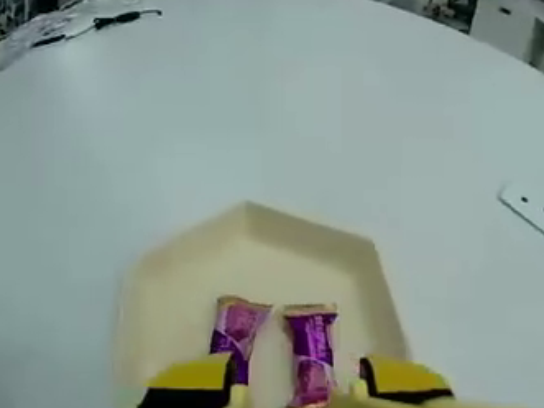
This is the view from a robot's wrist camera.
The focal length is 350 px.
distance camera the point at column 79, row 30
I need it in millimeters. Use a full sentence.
The range from the camera to the point at column 79, row 30 is 789 mm.
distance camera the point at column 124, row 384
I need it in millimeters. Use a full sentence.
The range from the camera to the point at column 124, row 384 is 194 mm.
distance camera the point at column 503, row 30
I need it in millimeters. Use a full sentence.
The range from the camera to the point at column 503, row 30 is 1558 mm.
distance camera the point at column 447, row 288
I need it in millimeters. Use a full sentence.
The range from the camera to the point at column 447, row 288 is 264 mm.
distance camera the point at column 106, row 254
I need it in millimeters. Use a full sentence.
The range from the camera to the point at column 106, row 254 is 296 mm.
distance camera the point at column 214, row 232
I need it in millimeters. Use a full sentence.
The range from the camera to the point at column 214, row 232 is 287 mm.
